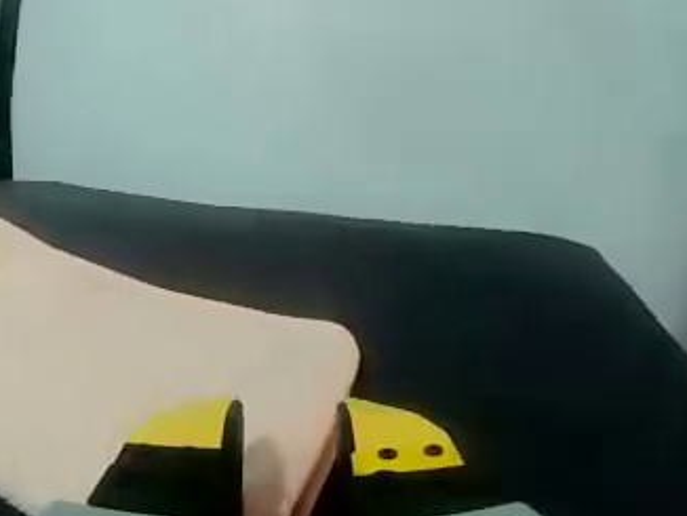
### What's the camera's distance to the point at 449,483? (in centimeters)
The point at 449,483 sits about 7.6 centimeters away.

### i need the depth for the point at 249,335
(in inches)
Its depth is about 8.9 inches.

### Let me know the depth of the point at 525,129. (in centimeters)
Around 51.8 centimeters.

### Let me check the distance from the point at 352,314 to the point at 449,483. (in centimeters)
Looks like 20.1 centimeters.

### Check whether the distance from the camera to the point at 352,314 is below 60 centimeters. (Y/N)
Y

